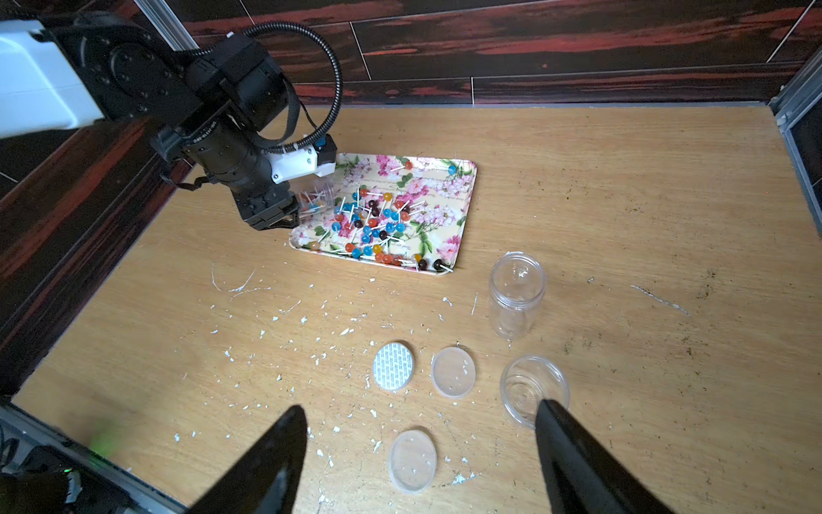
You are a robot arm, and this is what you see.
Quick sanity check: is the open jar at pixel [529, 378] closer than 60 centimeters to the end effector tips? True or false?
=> True
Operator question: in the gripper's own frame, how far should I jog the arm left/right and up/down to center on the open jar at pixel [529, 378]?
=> Right by 13.1 centimeters / down by 18.5 centimeters
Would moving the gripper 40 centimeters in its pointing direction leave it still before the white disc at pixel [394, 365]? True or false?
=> False
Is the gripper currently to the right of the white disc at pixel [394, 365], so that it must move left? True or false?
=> True
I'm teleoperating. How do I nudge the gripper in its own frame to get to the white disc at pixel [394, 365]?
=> Left by 3.0 centimeters / down by 19.8 centimeters / forward by 21.1 centimeters
